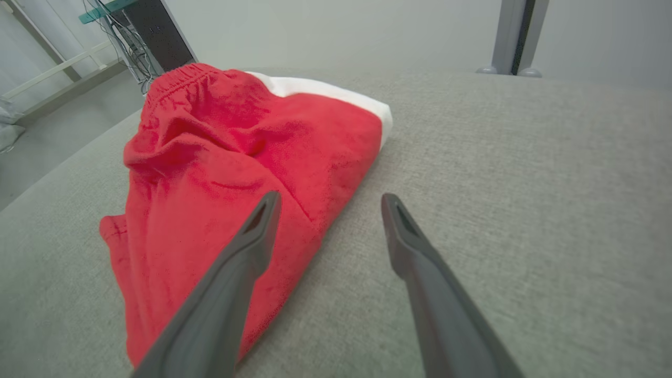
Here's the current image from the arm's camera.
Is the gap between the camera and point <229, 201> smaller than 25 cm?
yep
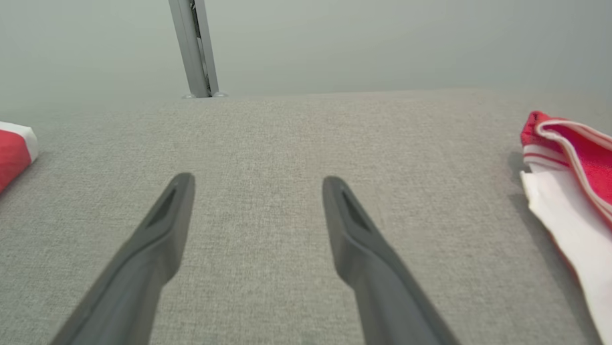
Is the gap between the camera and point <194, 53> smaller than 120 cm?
yep
